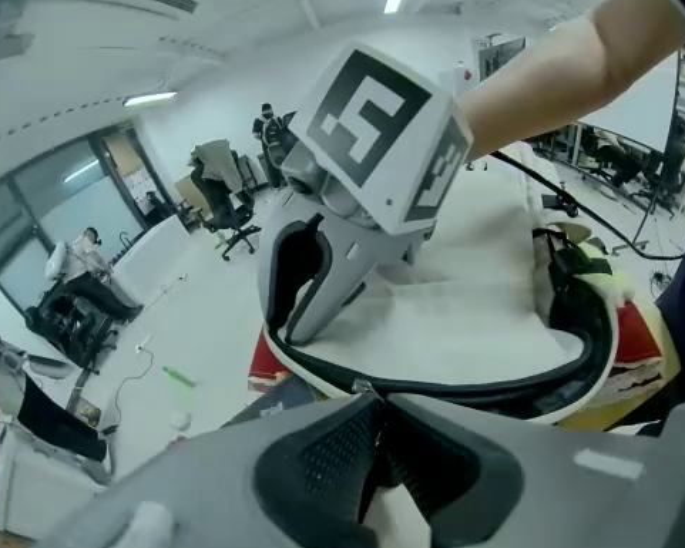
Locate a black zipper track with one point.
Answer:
[487,392]

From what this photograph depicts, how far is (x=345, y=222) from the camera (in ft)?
0.457

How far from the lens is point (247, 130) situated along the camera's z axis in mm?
3676

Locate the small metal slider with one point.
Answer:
(356,389)

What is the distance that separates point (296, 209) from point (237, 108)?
490.2 centimetres

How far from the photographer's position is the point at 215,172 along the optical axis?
5.667 ft

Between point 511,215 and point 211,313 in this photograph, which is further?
point 211,313

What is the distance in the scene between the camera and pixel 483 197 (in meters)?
0.242

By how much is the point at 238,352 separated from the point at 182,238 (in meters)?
2.806

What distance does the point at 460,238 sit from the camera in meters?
0.238

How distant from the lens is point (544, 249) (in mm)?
194

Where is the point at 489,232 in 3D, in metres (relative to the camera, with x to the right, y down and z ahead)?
(0.179, -0.054, 0.226)

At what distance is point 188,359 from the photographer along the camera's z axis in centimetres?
143.8

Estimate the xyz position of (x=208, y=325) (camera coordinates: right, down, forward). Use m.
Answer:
(-1.132, 0.409, 1.667)

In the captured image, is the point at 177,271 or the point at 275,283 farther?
the point at 177,271

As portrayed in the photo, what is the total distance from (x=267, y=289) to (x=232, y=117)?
4941 millimetres

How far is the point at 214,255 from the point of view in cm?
263.1

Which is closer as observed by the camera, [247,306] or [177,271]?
[247,306]
